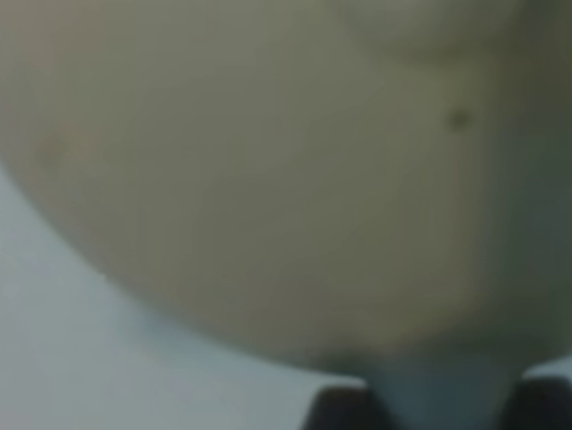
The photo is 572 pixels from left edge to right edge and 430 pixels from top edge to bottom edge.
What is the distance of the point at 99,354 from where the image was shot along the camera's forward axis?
0.247m

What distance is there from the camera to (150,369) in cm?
24.9

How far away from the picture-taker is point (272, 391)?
0.254 metres

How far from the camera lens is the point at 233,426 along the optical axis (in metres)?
0.253
